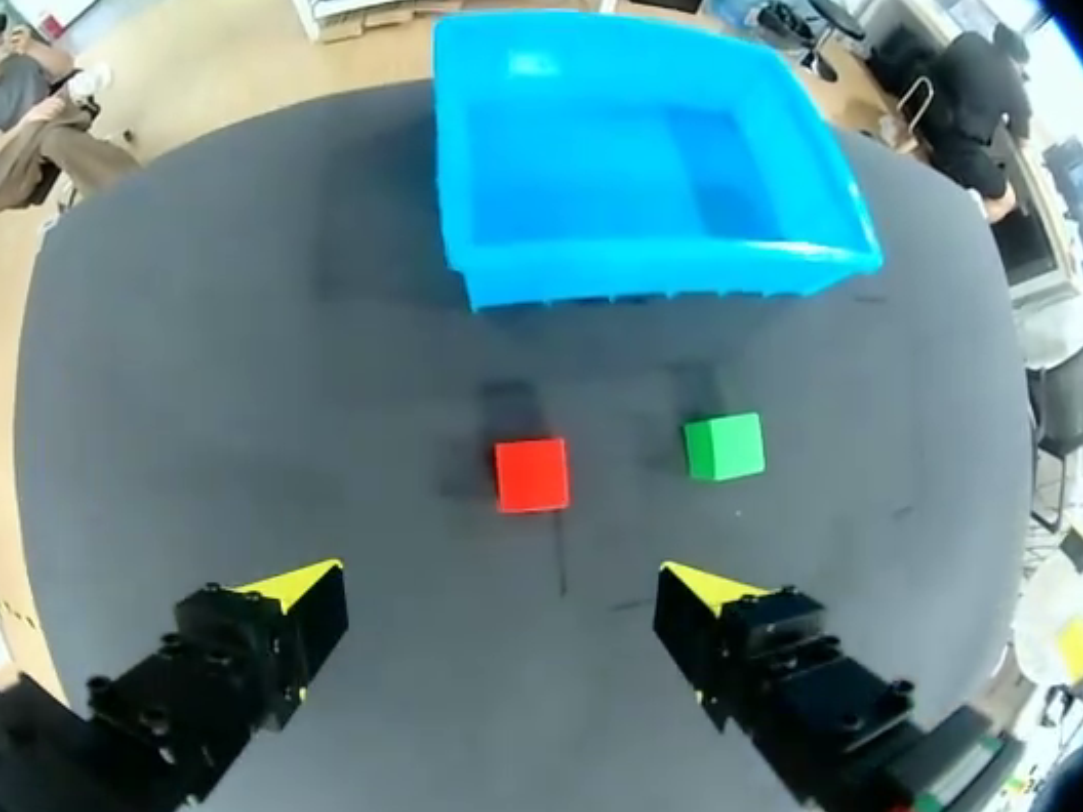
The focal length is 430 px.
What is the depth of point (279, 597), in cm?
7.9
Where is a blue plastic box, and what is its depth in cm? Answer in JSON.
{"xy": [628, 156], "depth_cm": 22.3}
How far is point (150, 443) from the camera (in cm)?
20.0
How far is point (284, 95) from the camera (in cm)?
24.7
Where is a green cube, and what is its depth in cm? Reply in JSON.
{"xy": [723, 448], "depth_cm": 18.2}
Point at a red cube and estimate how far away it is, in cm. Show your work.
Pixel: (532, 464)
Edge pixels: (529, 441), (535, 511)
Span in pixels = sqrt((535 - 529)^2 + (511 - 441)^2) = 70 px
True span: about 3.0 cm
Distance from the camera = focal length * true span / span in pixels = 430 * 3.0 / 70 = 18.4 cm
